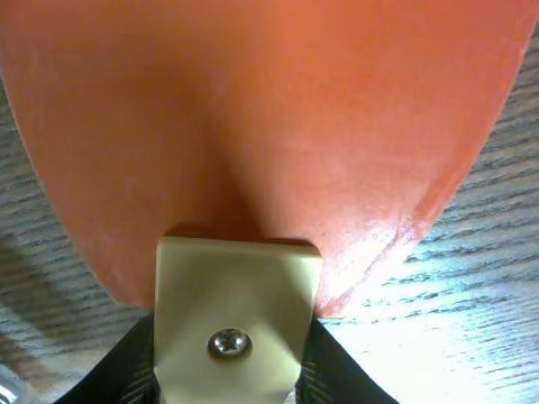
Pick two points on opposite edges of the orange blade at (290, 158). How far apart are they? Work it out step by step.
True size ≈ 10.5 cm
Endpoints: (30, 158), (475, 158)
Apparent size = 475 − 30 = 445 px
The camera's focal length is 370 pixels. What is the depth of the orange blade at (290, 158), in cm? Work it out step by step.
Depth = focal length × true size / apparent size = 370 × 10.5 / 445 = 8.7 cm
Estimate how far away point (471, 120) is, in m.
0.084
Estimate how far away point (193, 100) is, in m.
0.082
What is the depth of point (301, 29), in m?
0.077
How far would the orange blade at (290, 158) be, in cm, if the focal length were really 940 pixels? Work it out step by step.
Depth = focal length × true size / apparent size = 940 × 10.5 / 445 = 22.2 cm
